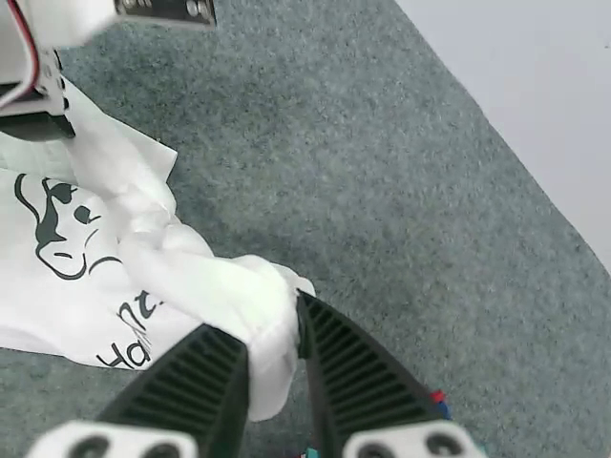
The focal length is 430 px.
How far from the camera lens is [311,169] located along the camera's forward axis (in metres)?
0.357

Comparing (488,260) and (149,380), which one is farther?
(488,260)

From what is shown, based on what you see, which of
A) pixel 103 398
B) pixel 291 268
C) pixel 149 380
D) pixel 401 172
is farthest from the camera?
pixel 401 172

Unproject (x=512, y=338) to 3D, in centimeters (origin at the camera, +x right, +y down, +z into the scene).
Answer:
(19.6, 10.8, 43.0)

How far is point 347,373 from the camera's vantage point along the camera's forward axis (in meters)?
0.096

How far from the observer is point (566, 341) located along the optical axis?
18.08 inches

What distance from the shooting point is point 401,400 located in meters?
0.087

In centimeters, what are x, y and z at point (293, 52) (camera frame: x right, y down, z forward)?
(-1.8, -14.7, 35.8)

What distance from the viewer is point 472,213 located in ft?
1.385

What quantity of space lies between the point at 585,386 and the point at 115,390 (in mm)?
465

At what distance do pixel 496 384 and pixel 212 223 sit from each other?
311mm

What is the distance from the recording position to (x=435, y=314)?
0.397 m

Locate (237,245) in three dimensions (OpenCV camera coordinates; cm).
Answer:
(-5.9, 1.2, 32.7)

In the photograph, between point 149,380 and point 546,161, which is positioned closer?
point 149,380

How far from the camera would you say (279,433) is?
330 millimetres

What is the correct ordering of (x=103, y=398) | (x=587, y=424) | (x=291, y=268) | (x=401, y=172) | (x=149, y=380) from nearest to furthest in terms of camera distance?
(x=149, y=380)
(x=103, y=398)
(x=291, y=268)
(x=401, y=172)
(x=587, y=424)

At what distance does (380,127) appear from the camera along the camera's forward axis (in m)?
0.387

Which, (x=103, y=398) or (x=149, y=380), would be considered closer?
(x=149, y=380)

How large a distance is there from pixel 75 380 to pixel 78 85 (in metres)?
0.196

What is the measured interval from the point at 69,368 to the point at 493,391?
363 mm

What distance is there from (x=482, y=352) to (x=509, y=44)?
0.926 ft

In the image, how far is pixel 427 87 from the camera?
16.22 inches

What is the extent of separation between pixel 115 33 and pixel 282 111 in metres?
0.130
